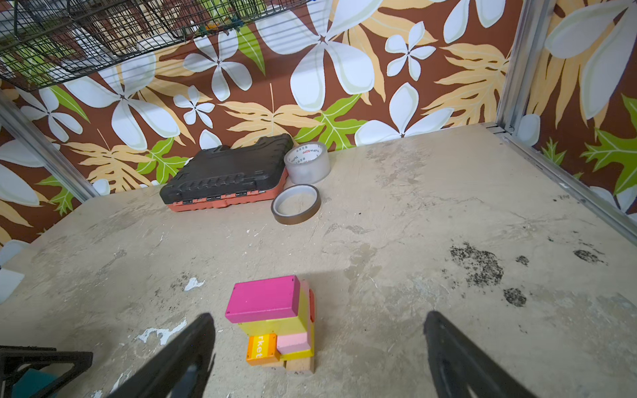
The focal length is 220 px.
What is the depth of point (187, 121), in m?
0.578
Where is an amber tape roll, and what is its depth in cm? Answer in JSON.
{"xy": [304, 188], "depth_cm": 44.2}
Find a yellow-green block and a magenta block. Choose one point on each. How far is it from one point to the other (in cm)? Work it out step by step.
Yellow-green block: pixel (282, 326), depth ≈ 19.6 cm
Magenta block: pixel (262, 300), depth ≈ 18.8 cm
Difference across the image ≈ 2.9 cm
Depth difference = 19.6 - 18.8 = 0.8 cm
Distance = √(difference across the image² + depth difference²) = √(2.9² + 0.8²) = 3.0 cm
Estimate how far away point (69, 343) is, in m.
0.312
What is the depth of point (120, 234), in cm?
49.4
